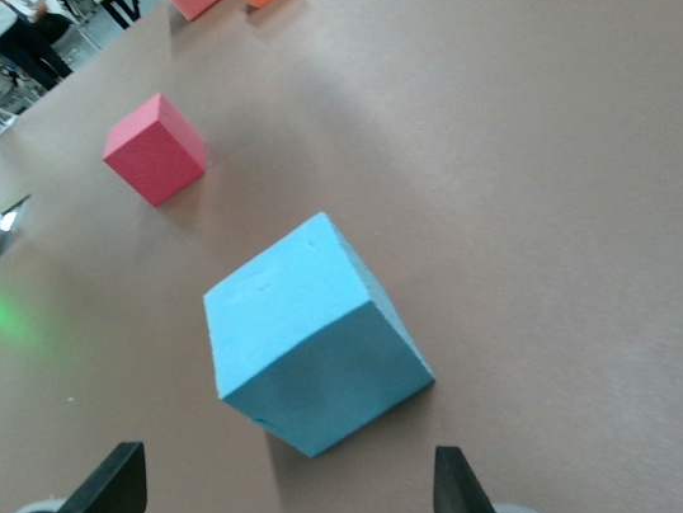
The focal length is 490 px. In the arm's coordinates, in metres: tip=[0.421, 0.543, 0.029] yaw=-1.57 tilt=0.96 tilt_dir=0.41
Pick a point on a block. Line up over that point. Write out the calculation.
Block: pixel (316, 354)
Where the gripper would land: (349, 490)
Offset right in the image ≈ 0.017 m (as if seen from straight overhead; perspective puts the point's pixel left of the landing spot)
Offset up in the image ≈ 0.027 m
Image right, in the arm's axes = (cos(yaw), sin(yaw)) = (cos(-1.57), sin(-1.57)) = (0.001, -1.000)
Image up, in the arm's axes = (-sin(yaw), cos(yaw)) = (1.000, 0.001)
Move = offset right × image right + offset up × image up = 0.017 × (0.001, -1.000) + 0.027 × (1.000, 0.001) = (0.027, -0.017) m
New position = tip + move = (0.421, 0.543) + (0.027, -0.017) = (0.448, 0.526) m
Distance to move = √(0.027² + (-0.017)²) = 0.032 m
Lined up to begin with (within 0.02 m)? 0.032 ≥ 0.02, so no
